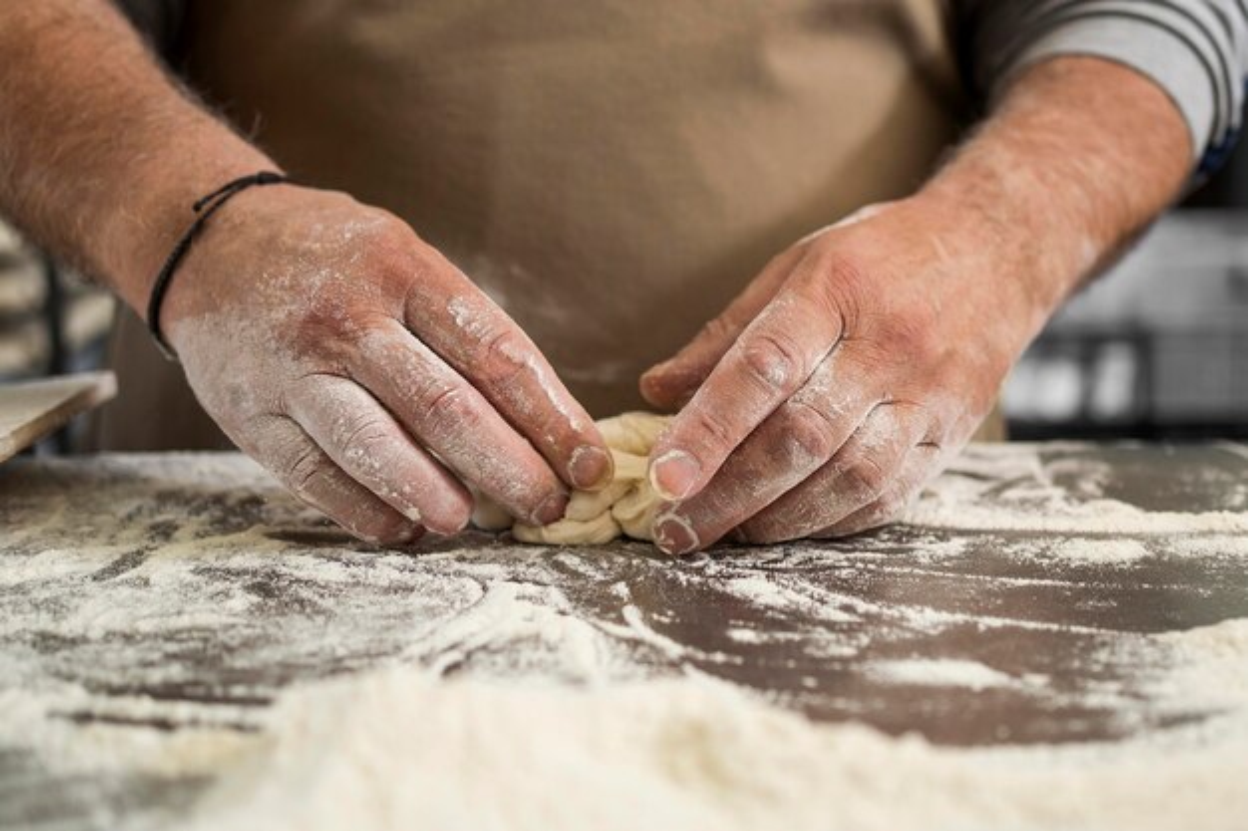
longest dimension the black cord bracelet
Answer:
~66 millimeters.
